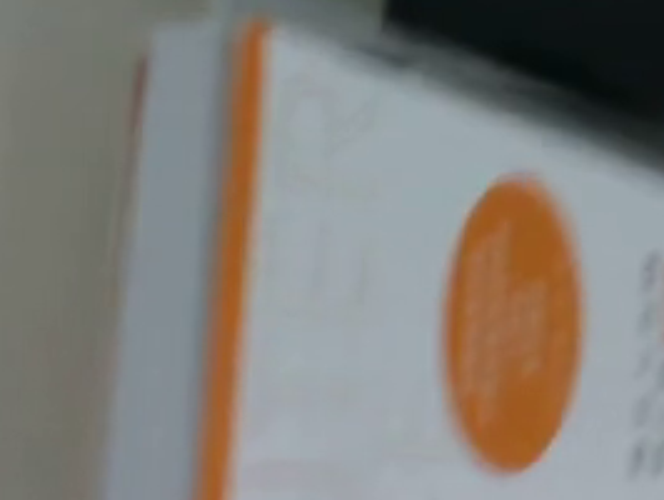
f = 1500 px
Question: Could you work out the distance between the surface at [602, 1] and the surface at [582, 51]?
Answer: 0.7 in

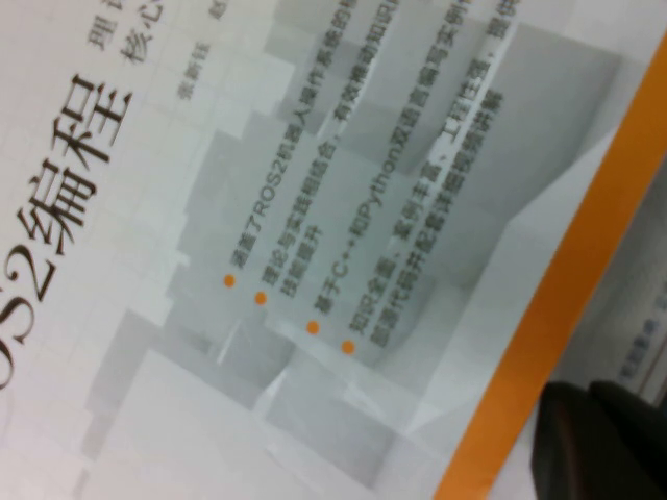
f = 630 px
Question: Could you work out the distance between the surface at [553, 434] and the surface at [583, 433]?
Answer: 0.4 in

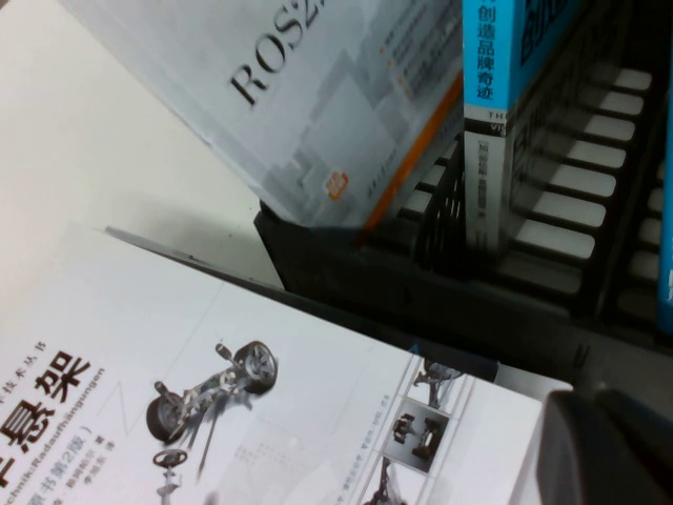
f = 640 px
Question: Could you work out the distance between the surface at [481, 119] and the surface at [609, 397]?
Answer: 7.5 in

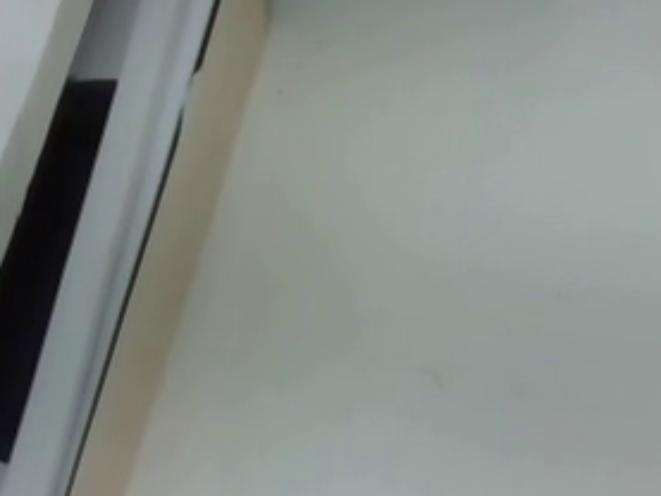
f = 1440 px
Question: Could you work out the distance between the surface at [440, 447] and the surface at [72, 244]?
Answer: 3.5 in

